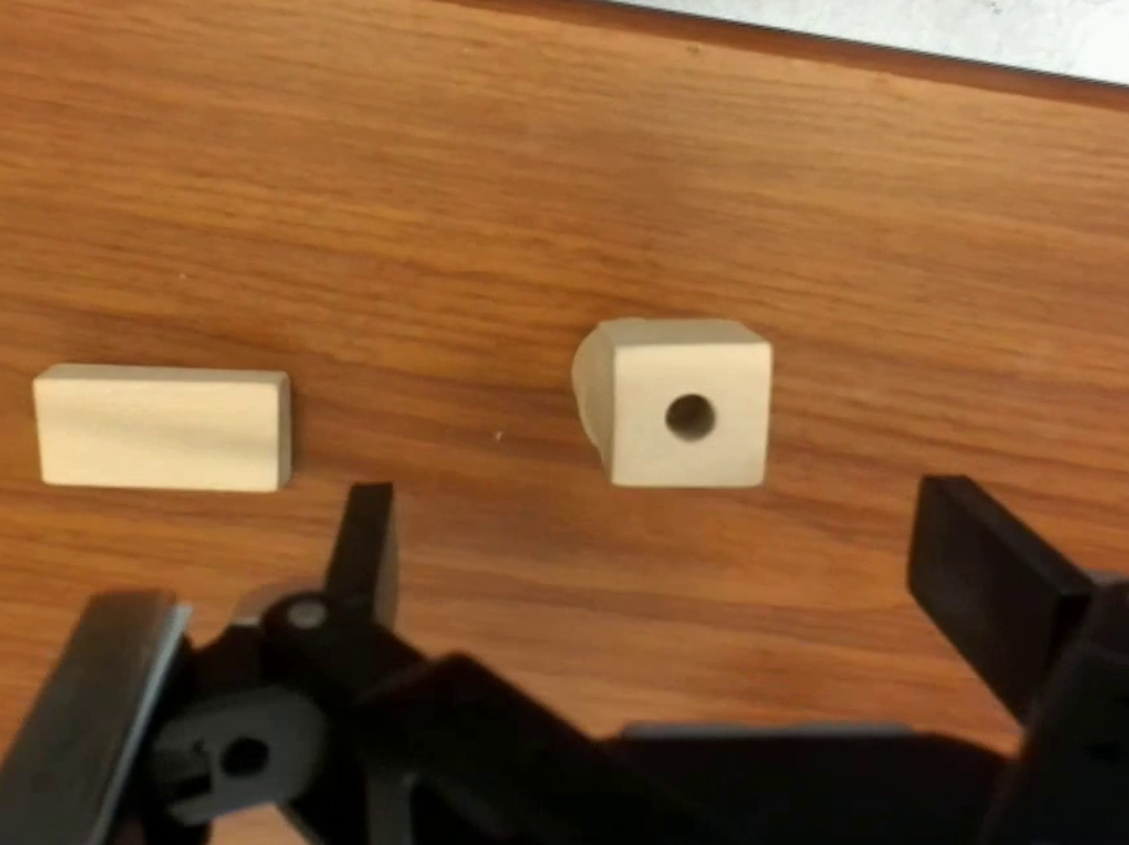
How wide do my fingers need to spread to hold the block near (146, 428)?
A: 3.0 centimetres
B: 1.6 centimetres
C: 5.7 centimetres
A: 3.0 centimetres
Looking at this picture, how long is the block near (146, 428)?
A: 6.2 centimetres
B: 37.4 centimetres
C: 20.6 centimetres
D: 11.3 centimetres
A: 6.2 centimetres
